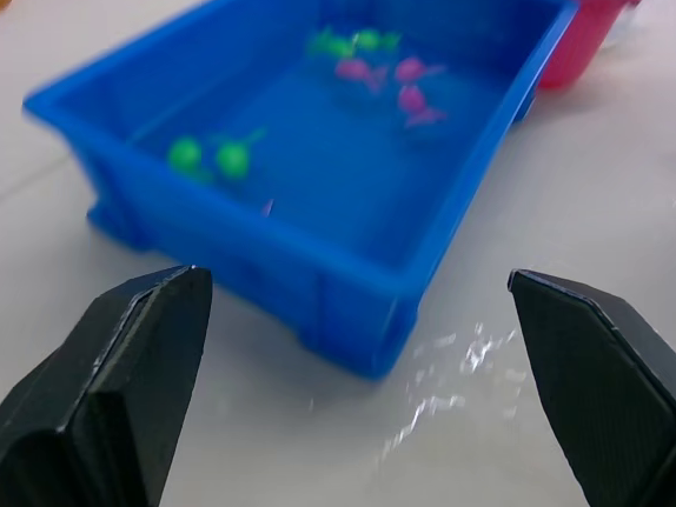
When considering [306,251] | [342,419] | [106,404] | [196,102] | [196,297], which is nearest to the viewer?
[106,404]

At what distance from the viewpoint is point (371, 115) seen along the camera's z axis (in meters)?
0.316

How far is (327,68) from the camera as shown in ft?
1.155

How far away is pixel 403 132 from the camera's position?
0.306 meters

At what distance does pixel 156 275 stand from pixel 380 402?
0.475ft

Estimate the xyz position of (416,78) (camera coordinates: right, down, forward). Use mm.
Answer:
(60, -134, 351)

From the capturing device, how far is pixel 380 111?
1.052ft

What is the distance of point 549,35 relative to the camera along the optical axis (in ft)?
0.945

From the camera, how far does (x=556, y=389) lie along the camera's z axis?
0.078 m

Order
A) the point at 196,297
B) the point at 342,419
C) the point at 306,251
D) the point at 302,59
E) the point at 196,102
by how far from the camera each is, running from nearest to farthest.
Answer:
the point at 196,297 → the point at 306,251 → the point at 342,419 → the point at 196,102 → the point at 302,59

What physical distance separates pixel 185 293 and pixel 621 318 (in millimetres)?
71

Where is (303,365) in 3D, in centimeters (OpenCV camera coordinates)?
(-1.6, 5.1, 21.2)

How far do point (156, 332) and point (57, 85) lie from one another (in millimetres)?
193

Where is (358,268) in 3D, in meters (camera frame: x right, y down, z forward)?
(0.007, 0.005, 0.156)

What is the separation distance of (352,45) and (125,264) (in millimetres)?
246

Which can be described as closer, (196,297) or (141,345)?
(141,345)

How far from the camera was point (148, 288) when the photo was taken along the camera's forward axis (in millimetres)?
74

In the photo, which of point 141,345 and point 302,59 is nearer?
point 141,345

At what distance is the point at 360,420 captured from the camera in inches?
7.80

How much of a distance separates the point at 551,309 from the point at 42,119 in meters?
0.206

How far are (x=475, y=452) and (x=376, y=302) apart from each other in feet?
0.273

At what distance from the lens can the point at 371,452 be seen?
0.624 feet

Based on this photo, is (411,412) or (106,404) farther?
(411,412)
